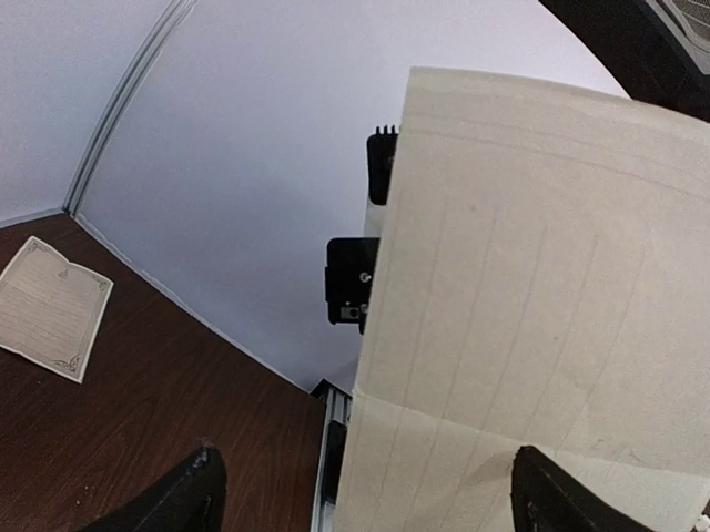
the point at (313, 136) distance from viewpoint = 65 centimeters
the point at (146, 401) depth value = 44 centimeters
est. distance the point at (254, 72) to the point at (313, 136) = 18 centimeters
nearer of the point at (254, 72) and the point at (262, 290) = The point at (254, 72)
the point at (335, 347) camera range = 77 centimeters
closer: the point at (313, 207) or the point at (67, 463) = The point at (67, 463)
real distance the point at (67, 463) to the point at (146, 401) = 16 centimeters
